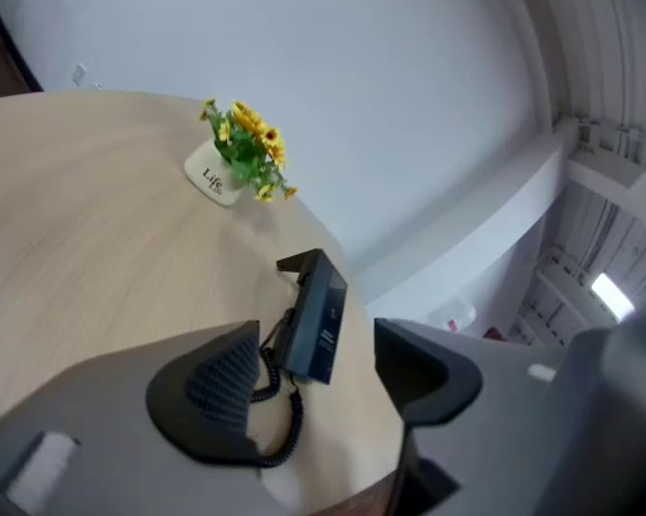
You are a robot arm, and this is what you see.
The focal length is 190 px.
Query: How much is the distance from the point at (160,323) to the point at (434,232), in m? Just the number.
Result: 1.300
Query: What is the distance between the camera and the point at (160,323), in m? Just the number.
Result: 0.135
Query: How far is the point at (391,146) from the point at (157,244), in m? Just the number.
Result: 0.962
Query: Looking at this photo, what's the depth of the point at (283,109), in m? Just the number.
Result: 0.620
